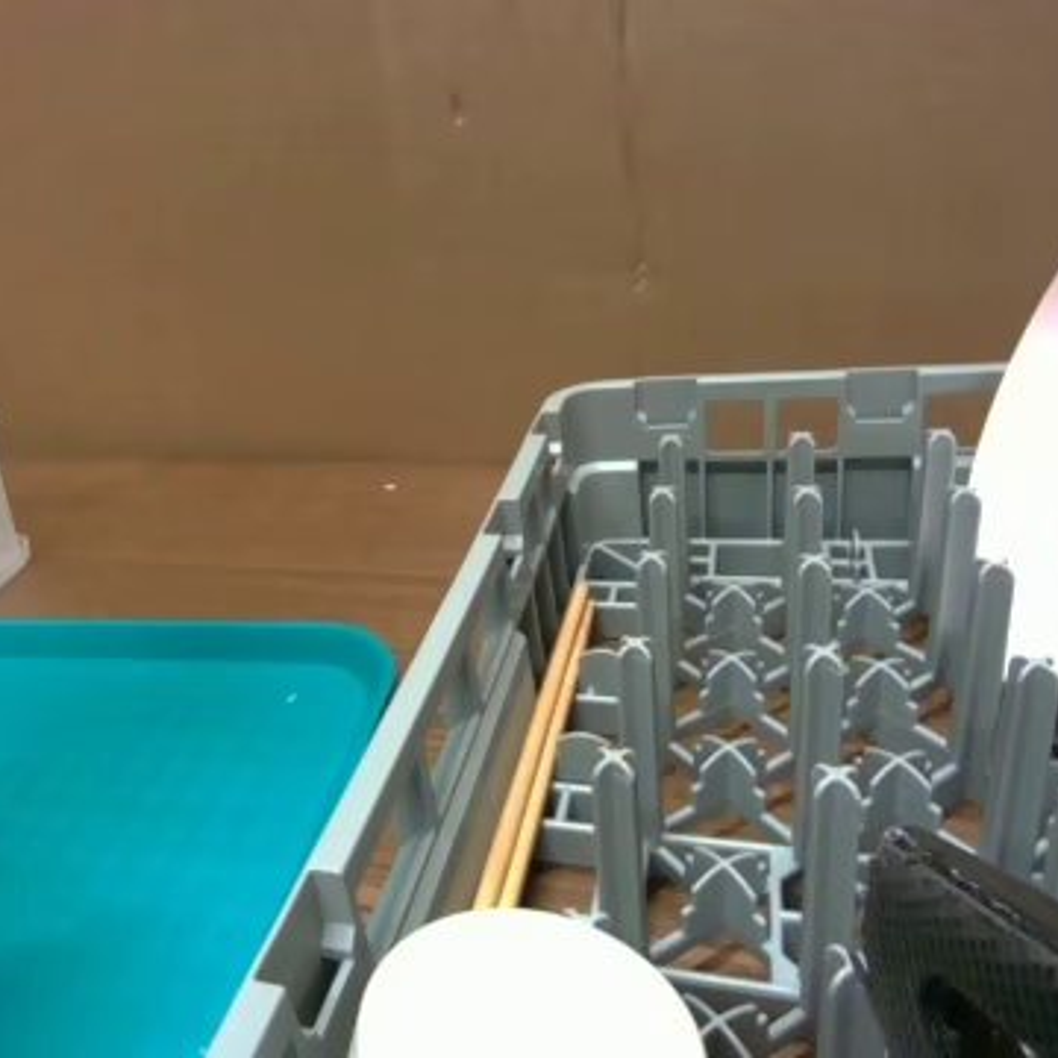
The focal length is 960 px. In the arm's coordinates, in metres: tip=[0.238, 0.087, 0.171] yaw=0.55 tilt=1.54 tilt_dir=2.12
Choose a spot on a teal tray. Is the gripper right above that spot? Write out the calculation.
Teal tray: at (124, 759)
Spot straight below the gripper: below the picture
Error right in the picture ≈ -0.156 m
Error up in the picture ≈ 0.262 m
Picture right, in the arm's axes = (cos(yaw), sin(yaw)) = (cos(0.55), sin(0.55)) = (0.853, 0.523)
Picture up, in the arm's axes = (-sin(yaw), cos(yaw)) = (-0.523, 0.853)
Move = error right * picture right + error up * picture up = -0.156 * (0.853, 0.523) + 0.262 * (-0.523, 0.853) = (-0.270, 0.142) m
New position = tip + move = (0.238, 0.087) + (-0.270, 0.142) = (-0.032, 0.229) m
Distance to move = sqrt((-0.270)^2 + 0.142^2) = 0.305 m
Lined up (within 0.02 m)? 0.305 >= 0.02, so no
